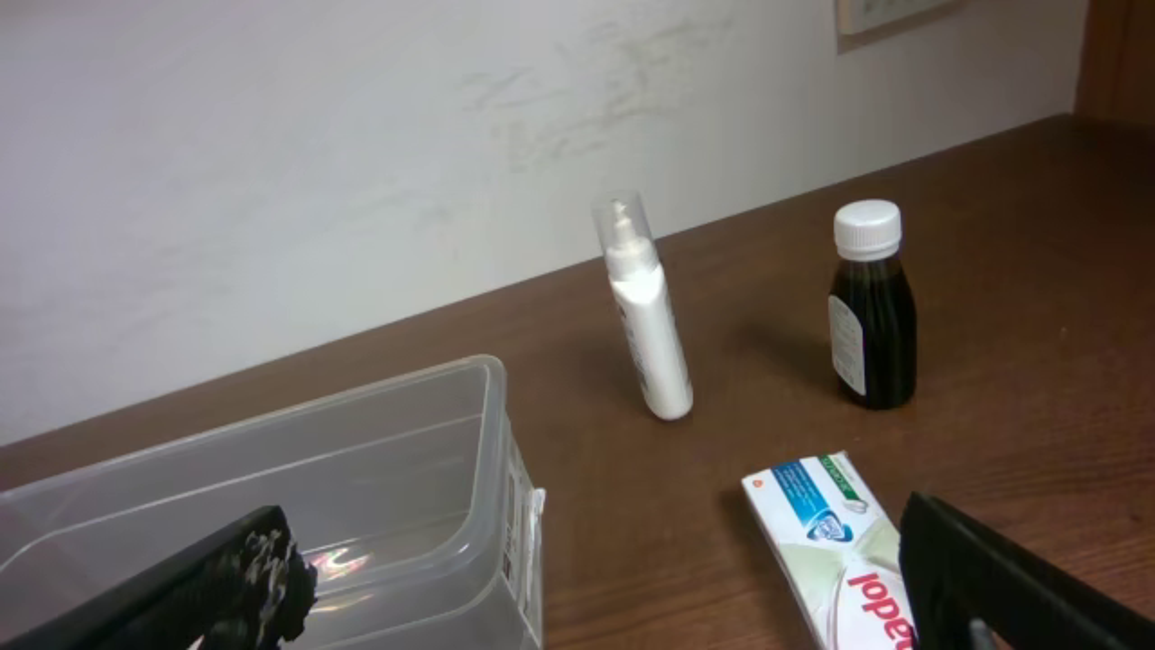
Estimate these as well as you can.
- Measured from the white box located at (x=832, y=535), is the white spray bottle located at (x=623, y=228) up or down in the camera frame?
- up
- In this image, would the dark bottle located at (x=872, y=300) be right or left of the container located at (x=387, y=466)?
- right
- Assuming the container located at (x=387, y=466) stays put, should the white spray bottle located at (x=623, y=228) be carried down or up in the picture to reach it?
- down
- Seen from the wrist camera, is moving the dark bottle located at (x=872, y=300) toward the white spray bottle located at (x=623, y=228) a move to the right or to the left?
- left
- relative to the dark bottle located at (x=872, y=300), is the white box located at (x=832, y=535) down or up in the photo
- down
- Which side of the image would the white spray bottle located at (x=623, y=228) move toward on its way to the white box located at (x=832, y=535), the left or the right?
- right
